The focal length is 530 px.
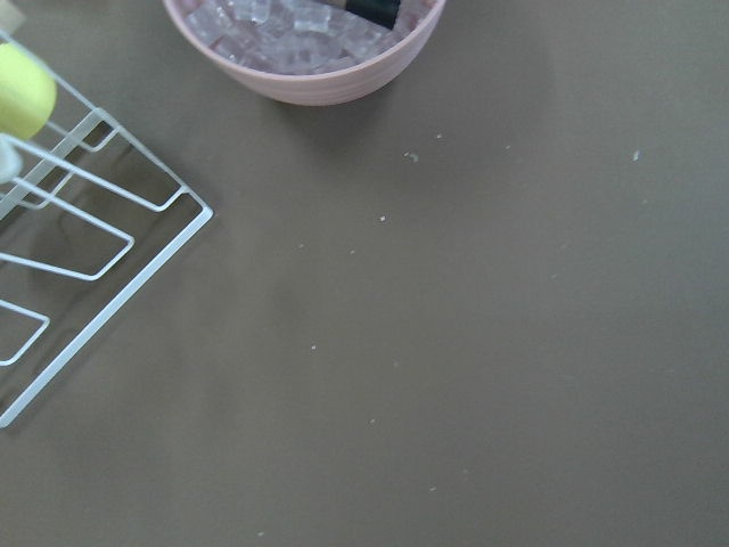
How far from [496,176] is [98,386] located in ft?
1.09

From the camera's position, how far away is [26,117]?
13.13 inches

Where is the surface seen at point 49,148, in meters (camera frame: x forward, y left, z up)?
(0.429, 0.256, 0.104)

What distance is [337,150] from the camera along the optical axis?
16.23 inches

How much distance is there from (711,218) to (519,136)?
5.87 inches

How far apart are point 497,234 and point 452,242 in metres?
0.03

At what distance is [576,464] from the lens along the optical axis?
0.36 m

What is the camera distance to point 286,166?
1.353 feet

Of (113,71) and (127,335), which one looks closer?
(127,335)

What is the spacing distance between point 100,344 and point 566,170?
0.37 meters

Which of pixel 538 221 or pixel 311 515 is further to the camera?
pixel 538 221

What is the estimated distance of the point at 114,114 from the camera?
430 millimetres

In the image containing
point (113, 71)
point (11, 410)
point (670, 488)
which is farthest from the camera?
point (113, 71)

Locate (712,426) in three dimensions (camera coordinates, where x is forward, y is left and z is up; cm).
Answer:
(35.5, -23.4, -10.1)

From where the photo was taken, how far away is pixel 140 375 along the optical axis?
0.39m

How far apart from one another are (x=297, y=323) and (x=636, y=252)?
0.25 metres

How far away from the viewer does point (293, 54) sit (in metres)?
0.38

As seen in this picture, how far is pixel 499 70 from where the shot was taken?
0.42 metres

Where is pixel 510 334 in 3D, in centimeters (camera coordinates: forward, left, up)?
(37.6, -10.3, -4.1)

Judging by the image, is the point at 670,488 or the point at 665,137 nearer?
the point at 670,488

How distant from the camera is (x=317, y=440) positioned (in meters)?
0.37

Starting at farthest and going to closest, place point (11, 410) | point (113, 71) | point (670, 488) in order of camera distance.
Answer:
point (113, 71)
point (11, 410)
point (670, 488)

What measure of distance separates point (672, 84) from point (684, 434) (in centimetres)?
25.8
